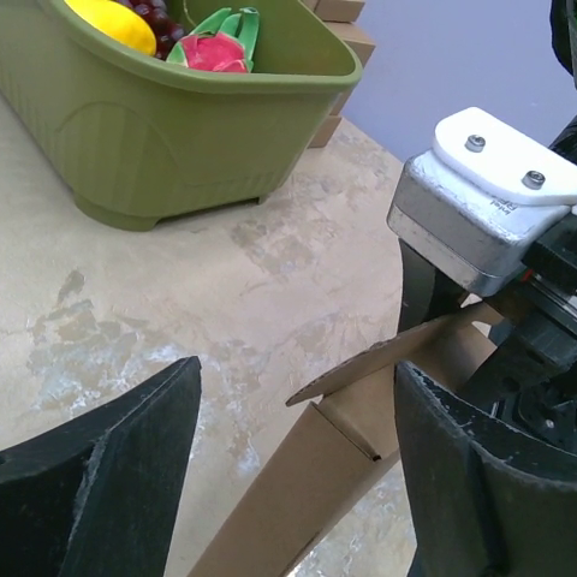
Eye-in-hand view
If the image centre were the origin and the x-axis pointed left, would the olive-green plastic bin at [152, 141]'s x value be positive or negative? positive
If you stood in front of the camera looking at it, would the olive-green plastic bin at [152, 141] be on your right? yes
